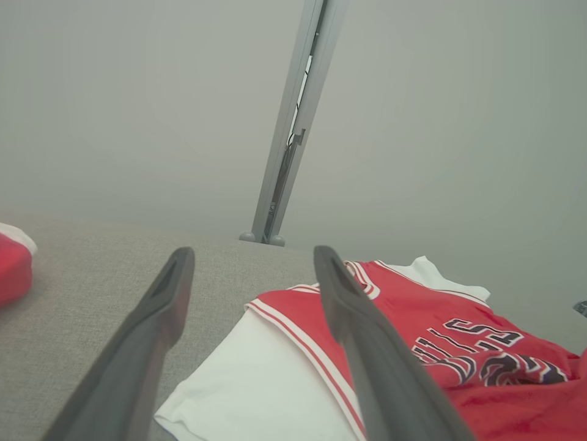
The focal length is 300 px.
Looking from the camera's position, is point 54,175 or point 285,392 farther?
point 54,175

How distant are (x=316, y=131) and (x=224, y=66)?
0.712ft

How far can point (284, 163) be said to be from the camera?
64.3 cm

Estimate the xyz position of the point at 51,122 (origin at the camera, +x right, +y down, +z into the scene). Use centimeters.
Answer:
(-45.4, -18.4, 50.3)

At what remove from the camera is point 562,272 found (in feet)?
3.02

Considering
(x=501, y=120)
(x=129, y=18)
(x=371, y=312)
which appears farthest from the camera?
(x=501, y=120)

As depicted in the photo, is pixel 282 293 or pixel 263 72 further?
pixel 263 72

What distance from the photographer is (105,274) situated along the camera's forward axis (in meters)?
0.27

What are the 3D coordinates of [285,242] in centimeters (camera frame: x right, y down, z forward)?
(-2.1, 5.3, 72.7)

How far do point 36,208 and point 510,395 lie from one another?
0.80 metres

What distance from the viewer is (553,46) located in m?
0.61

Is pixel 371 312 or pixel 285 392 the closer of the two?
pixel 371 312

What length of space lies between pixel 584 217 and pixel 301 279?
886mm

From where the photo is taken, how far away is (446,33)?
57.2 cm

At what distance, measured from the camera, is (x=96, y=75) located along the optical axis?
485 millimetres

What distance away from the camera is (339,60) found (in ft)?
1.85

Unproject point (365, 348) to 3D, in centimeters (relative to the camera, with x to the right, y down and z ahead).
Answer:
(1.6, 2.9, 7.1)

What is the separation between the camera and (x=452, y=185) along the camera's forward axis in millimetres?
727

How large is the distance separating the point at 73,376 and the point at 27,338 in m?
0.05

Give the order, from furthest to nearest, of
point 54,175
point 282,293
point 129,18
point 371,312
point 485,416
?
point 54,175 → point 129,18 → point 282,293 → point 485,416 → point 371,312

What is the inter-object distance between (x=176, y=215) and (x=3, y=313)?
0.45m

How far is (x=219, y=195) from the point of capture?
639mm

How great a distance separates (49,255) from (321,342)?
0.908 feet
